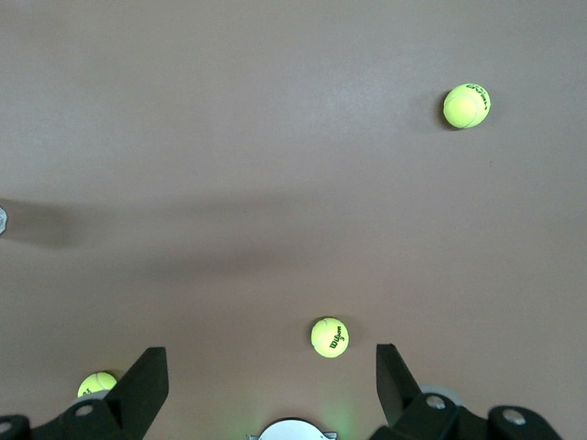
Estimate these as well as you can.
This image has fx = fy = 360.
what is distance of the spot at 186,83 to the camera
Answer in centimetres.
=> Looks like 58.3 cm.
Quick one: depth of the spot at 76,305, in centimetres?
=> Roughly 67.8 cm from the viewpoint.
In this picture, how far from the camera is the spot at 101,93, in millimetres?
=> About 590 mm.
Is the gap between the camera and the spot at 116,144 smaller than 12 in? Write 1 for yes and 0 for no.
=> 0
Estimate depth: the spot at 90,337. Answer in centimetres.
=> Roughly 69.3 cm.
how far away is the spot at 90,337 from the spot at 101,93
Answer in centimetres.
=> I'd say 46.2 cm.
